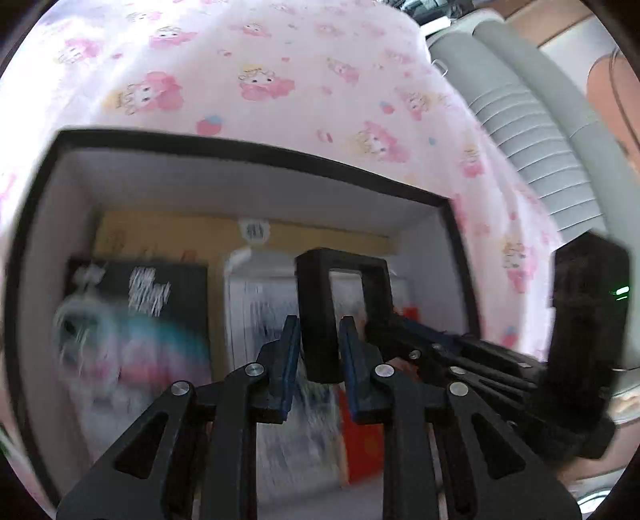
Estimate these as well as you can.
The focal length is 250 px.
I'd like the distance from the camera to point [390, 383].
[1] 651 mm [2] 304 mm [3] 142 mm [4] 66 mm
4

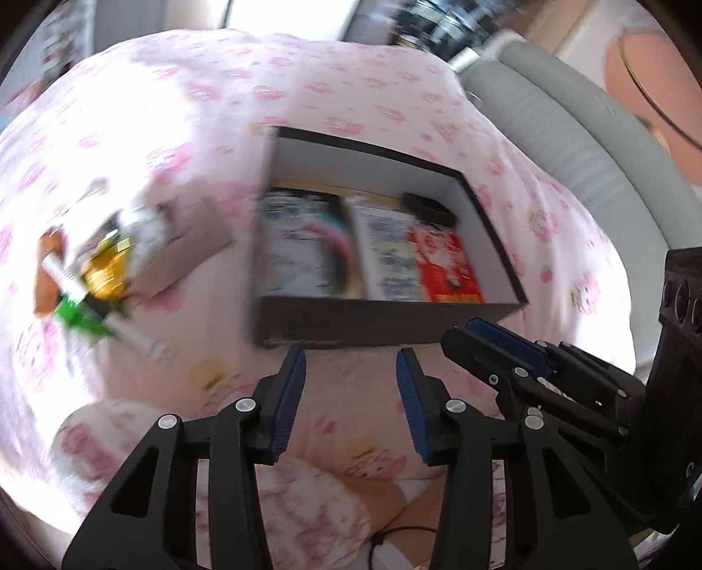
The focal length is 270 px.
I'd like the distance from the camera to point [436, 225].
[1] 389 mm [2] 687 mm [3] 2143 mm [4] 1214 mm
1

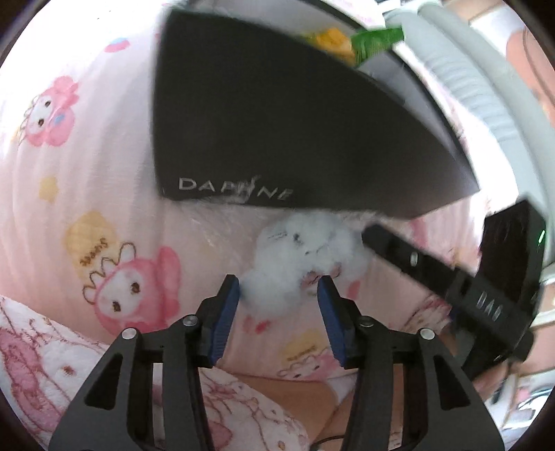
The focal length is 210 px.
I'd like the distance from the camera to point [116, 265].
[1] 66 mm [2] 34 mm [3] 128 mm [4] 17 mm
3

